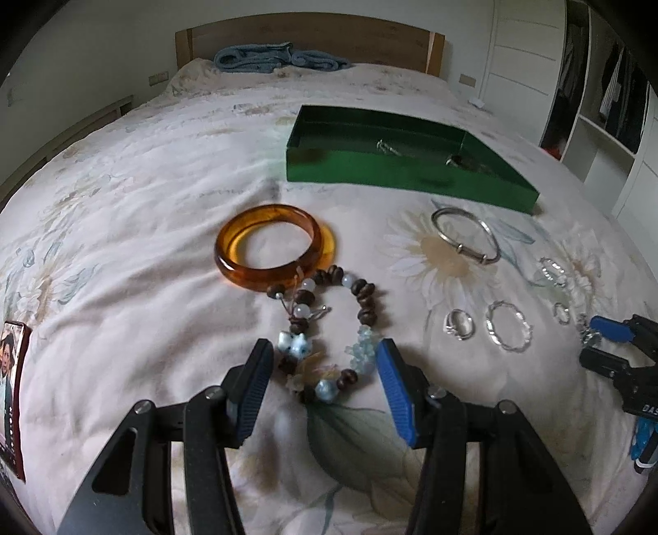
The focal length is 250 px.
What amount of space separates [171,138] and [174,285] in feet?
1.200

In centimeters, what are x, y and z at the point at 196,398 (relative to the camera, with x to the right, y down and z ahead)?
(-4.2, 4.0, 6.8)

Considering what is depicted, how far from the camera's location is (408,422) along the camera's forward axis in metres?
0.066

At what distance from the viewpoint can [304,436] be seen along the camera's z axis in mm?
95

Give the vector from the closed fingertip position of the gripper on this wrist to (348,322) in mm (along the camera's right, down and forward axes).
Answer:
(12, -11, 2)

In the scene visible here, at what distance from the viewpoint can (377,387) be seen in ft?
0.363

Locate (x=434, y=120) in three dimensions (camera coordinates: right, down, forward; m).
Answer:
(0.259, -0.372, 0.479)

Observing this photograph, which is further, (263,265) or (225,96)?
(225,96)

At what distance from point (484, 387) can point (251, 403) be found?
11.6 cm

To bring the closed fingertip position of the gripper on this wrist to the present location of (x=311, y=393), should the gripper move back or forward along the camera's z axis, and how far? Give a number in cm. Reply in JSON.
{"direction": "back", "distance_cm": 2.3}

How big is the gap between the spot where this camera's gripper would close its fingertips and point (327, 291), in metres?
0.030

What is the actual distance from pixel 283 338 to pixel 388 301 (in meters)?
0.063

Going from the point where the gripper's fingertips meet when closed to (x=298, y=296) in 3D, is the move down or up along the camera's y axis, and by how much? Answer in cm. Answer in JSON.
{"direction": "up", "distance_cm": 2.4}

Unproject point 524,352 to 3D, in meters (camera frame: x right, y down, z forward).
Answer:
(0.128, 0.048, 0.120)

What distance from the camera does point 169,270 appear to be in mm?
148

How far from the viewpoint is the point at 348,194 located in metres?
0.211

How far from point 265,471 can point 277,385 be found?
43 mm

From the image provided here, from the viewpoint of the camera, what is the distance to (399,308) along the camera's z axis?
139mm

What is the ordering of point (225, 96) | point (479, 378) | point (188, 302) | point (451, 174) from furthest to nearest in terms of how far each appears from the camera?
point (225, 96), point (451, 174), point (188, 302), point (479, 378)

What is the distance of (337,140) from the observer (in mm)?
308

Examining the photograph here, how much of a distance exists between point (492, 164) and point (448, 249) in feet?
0.842

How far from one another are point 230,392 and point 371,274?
107 millimetres

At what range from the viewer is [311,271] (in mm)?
152

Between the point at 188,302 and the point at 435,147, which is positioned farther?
the point at 435,147

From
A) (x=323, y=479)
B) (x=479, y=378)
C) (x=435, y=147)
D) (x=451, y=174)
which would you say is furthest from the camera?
(x=435, y=147)

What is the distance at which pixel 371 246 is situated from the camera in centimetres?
17.0

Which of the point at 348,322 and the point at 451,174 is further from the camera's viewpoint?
the point at 451,174
